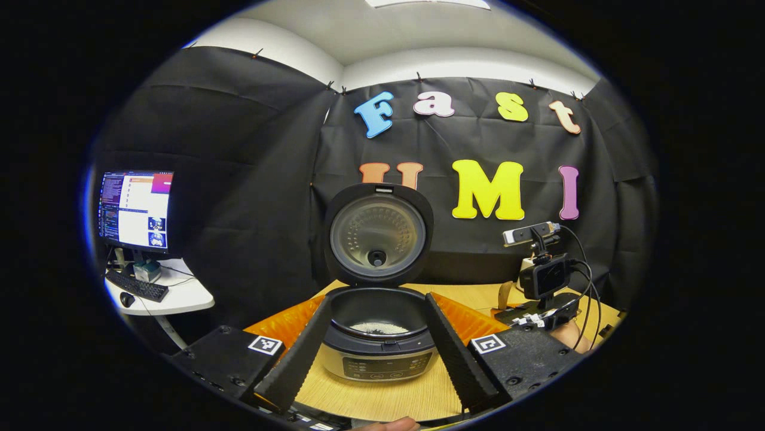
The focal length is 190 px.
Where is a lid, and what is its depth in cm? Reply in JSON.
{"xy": [378, 234], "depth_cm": 40.6}
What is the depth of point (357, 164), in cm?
100.2
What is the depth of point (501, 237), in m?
0.726
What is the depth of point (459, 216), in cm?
79.6
